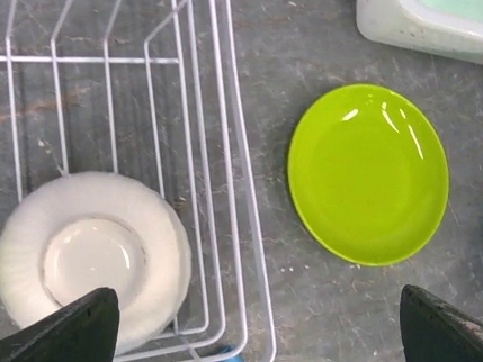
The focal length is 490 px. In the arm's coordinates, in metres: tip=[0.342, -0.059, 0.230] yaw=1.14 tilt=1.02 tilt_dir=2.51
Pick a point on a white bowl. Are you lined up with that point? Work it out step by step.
White bowl: pixel (95, 233)
Where the gripper would land, going straight down: (181, 293)
Offset right in the image ≈ -0.050 m
Offset up in the image ≈ 0.032 m
Image right, in the arm's axes = (cos(yaw), sin(yaw)) = (cos(1.14), sin(1.14)) = (0.418, 0.909)
Image up, in the arm's axes = (-sin(yaw), cos(yaw)) = (-0.909, 0.418)
Move = offset right × image right + offset up × image up = -0.050 × (0.418, 0.909) + 0.032 × (-0.909, 0.418) = (-0.050, -0.032) m
Goal = tip + move = (0.342, -0.059) + (-0.050, -0.032) = (0.292, -0.091) m
Length of the move = √((-0.050)² + (-0.032)²) = 0.059 m
Lined up (within 0.02 m)? 0.059 ≥ 0.02, so no
